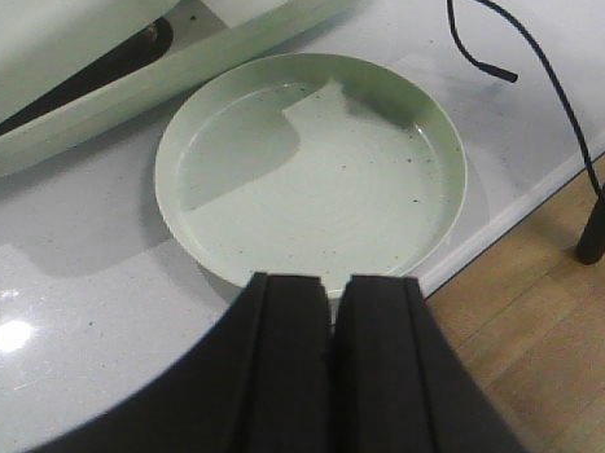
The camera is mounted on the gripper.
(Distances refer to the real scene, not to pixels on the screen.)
Give an estimate of the distance between the spot at pixel 345,102 and the spot at pixel 390,439. No need to be exact.
Answer:
approx. 36 centimeters
Please report the distance between the lens and the spot at pixel 345,102. No need to be exact.
Answer:
approx. 42 centimeters
Work out which of the spot at pixel 390,439 and the spot at pixel 333,27 is closer to the camera.
Answer:
the spot at pixel 390,439
What's the range from the camera to the spot at pixel 363,201? No need to be exact.
Answer:
approx. 38 centimeters
Find the depth of the spot at pixel 254,245. No need to be exact.
Answer:
approx. 36 centimeters
Q: distance between the spot at pixel 254,245 and the spot at pixel 333,27? No need to be exact.
Answer:
approx. 20 centimeters
